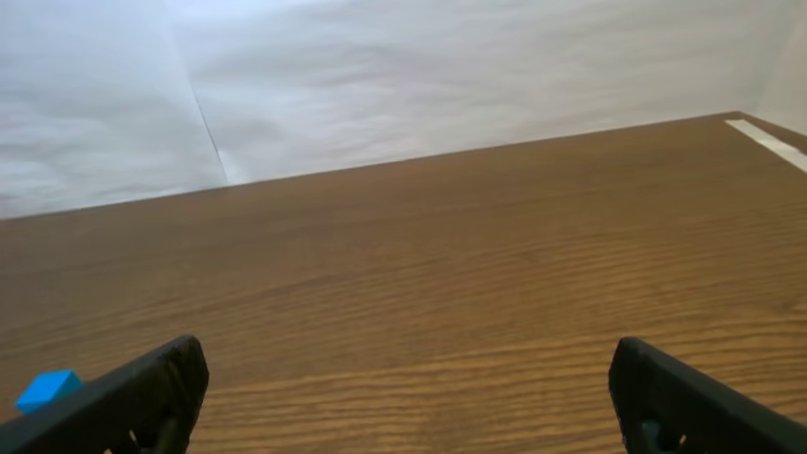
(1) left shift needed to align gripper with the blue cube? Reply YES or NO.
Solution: YES.
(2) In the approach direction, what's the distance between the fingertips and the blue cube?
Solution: The approach-axis offset between the TCP and the blue cube is 13.6 cm.
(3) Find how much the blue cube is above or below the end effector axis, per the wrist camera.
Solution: Looking through the wrist camera, the vertical separation between the gripper's forward line and the blue cube is 17.0 cm down.
